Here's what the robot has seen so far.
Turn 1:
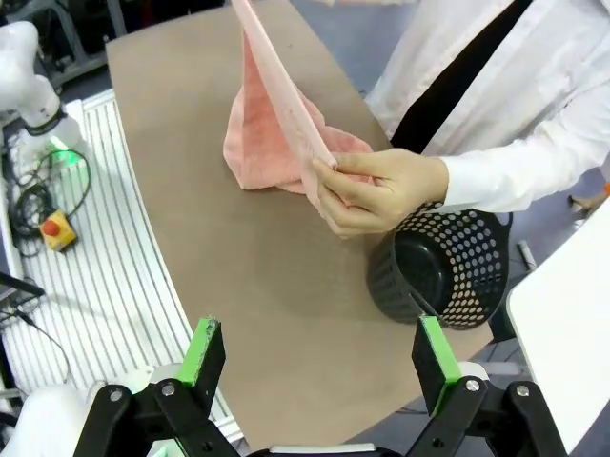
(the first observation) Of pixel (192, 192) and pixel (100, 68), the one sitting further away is pixel (100, 68).
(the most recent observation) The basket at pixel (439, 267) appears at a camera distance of seventy-four centimetres.
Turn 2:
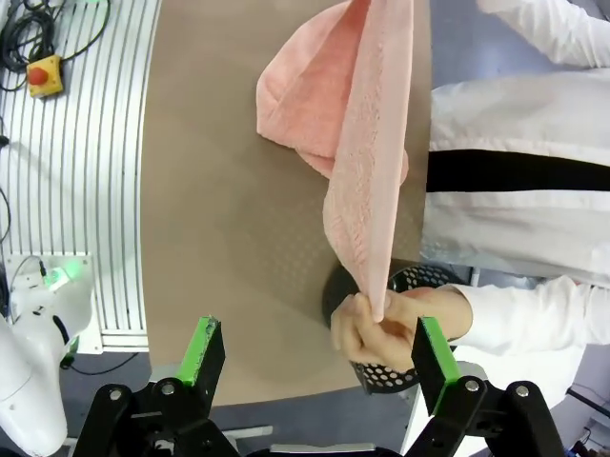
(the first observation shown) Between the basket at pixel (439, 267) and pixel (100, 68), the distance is two hundred thirty-one centimetres.
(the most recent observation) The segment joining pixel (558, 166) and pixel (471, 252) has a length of twenty-eight centimetres.
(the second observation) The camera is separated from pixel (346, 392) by one hundred eighty-eight centimetres.
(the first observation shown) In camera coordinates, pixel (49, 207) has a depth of seventy-three centimetres.
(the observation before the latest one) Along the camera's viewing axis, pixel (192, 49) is eighty-two centimetres out.
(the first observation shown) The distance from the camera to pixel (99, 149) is eighty-three centimetres.
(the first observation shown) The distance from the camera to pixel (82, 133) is eighty-three centimetres.
